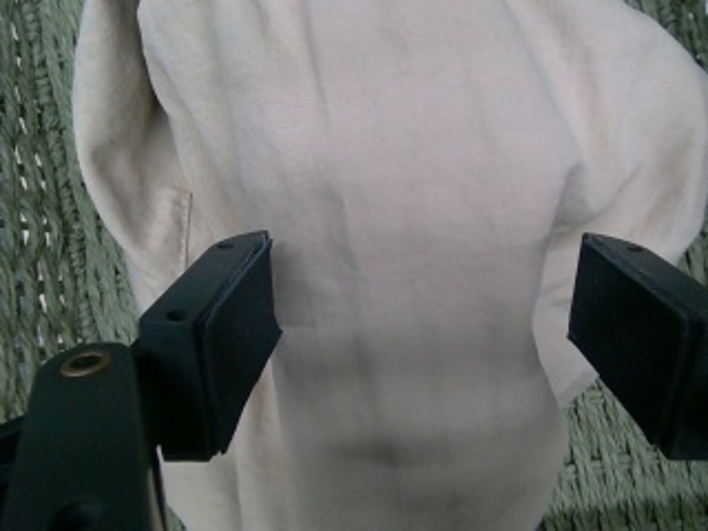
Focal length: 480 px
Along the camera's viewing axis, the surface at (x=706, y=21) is 7 inches out.
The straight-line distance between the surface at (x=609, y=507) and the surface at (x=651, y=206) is 5 inches.
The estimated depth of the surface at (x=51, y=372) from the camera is 3 inches.
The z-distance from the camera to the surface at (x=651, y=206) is 5 inches.
